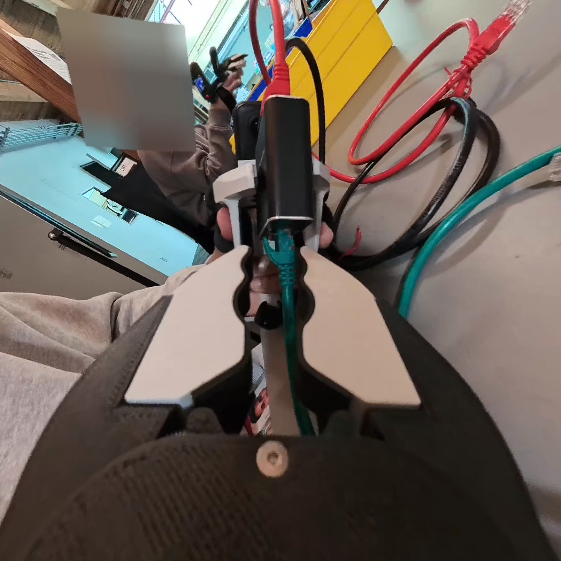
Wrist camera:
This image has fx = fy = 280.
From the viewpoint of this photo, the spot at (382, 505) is 4.8 centimeters away.
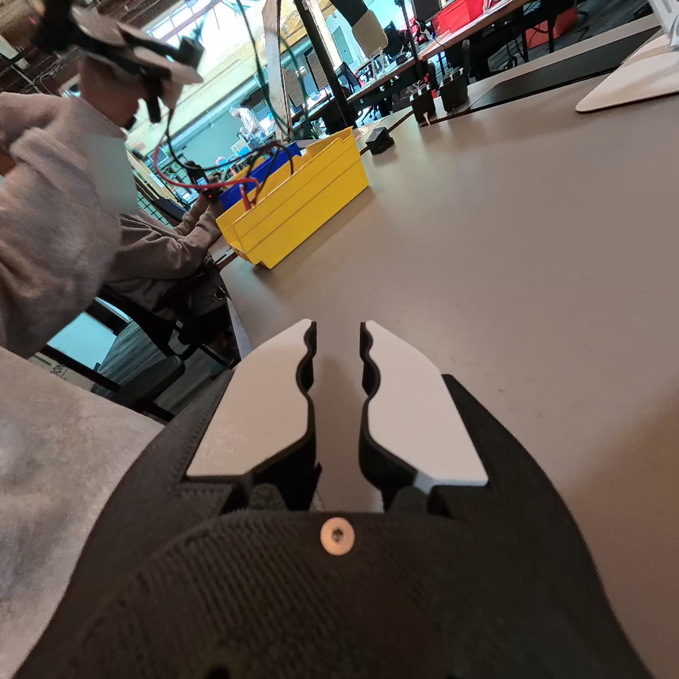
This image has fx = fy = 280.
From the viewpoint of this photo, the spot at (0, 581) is 15.0 centimeters away.
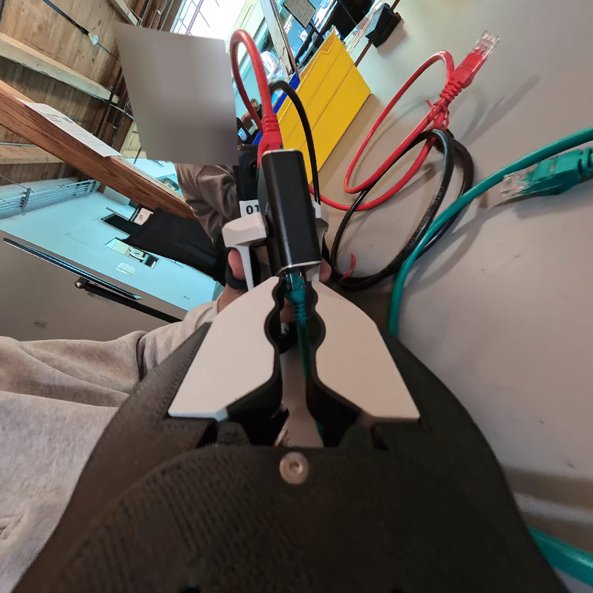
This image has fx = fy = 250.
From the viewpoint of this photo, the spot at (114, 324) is 395.9 centimeters away.
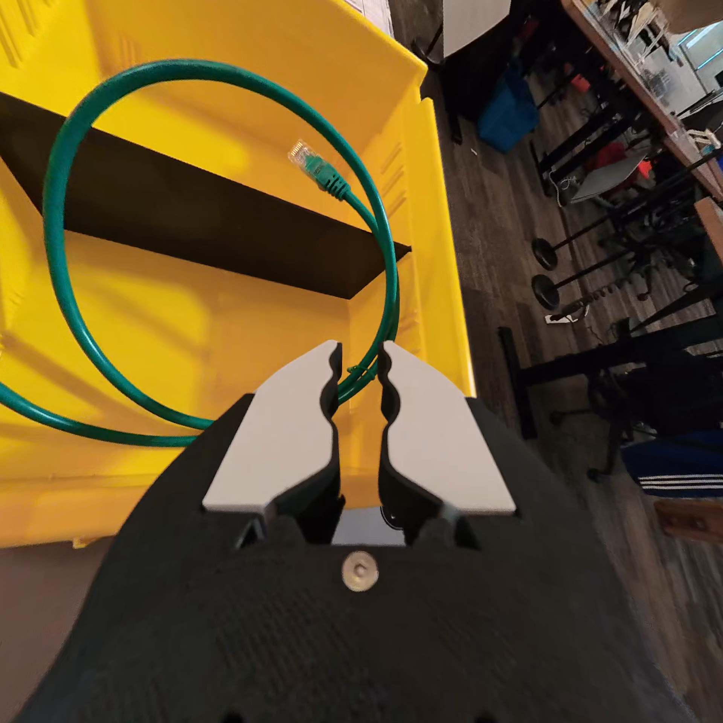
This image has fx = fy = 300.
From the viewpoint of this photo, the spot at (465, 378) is 14.7 centimeters away.
